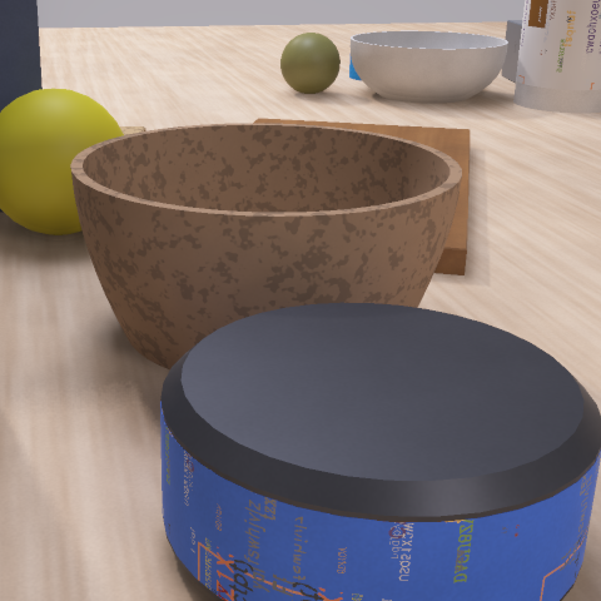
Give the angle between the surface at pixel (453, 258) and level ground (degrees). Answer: ~90 degrees
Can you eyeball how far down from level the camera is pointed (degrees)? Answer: ~21 degrees
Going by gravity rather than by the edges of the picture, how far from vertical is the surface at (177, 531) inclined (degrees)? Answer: ~0 degrees
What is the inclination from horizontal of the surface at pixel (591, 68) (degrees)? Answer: ~90 degrees
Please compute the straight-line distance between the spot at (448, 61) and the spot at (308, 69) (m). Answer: ~0.097 metres
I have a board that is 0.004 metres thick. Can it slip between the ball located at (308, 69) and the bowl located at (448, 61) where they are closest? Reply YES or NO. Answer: YES
